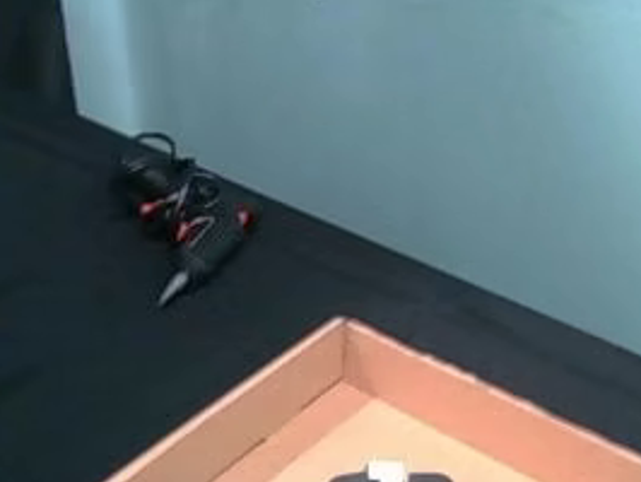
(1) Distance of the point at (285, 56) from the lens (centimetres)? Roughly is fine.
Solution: 106
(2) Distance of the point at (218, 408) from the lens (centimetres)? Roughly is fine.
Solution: 46
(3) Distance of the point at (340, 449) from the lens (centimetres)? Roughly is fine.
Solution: 49
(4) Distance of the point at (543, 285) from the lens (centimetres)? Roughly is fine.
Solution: 95
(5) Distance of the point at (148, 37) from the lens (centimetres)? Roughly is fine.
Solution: 121
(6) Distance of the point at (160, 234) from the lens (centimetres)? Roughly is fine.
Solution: 68
